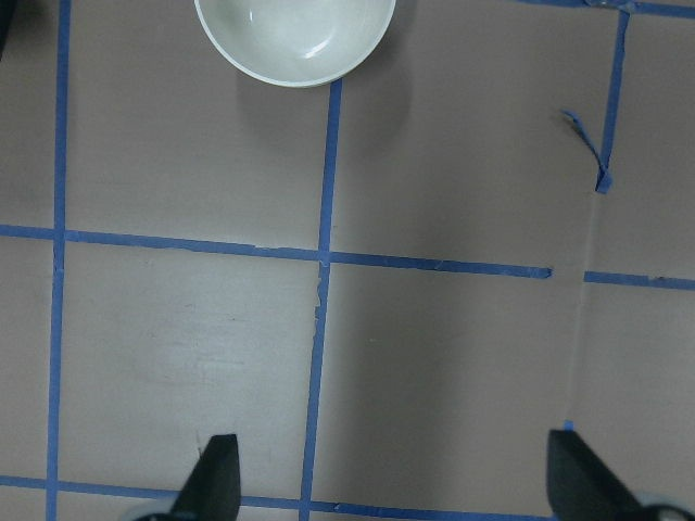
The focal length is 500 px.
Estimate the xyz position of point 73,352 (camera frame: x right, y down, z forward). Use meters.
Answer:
(-0.254, 0.082, 0.462)

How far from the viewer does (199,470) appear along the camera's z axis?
4.86 inches

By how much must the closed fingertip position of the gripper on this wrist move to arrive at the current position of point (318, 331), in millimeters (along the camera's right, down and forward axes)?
(-41, 6, 301)

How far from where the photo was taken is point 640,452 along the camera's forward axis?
1.561ft

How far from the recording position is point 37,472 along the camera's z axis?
47.4cm

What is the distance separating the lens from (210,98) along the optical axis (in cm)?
43.9

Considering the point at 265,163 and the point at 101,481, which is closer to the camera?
the point at 265,163

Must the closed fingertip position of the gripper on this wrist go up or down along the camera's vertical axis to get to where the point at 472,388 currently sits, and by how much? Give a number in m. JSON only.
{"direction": "down", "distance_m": 0.059}

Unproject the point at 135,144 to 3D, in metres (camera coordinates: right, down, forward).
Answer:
(-0.189, -0.104, 0.443)

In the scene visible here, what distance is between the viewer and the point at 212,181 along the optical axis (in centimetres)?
44.7

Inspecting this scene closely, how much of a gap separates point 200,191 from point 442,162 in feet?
0.710

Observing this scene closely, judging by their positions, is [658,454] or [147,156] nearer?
[147,156]

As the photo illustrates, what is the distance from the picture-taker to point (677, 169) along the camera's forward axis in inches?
17.60

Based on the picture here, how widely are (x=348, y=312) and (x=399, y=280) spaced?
5.5 cm

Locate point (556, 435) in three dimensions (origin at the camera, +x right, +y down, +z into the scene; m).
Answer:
(0.058, 0.048, 0.141)

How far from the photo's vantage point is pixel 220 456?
131 millimetres

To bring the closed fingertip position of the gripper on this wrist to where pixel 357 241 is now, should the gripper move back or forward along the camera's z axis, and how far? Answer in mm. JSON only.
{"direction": "forward", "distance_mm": 293}

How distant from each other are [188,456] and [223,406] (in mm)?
59

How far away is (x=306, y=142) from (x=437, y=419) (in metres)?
0.281

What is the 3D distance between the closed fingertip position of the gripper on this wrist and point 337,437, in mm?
330

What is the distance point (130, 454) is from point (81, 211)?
0.754 ft

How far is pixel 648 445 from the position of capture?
1.560 feet

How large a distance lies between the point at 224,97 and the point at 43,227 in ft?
0.655

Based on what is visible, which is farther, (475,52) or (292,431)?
(292,431)

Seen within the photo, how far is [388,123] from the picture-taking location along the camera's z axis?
1.450ft
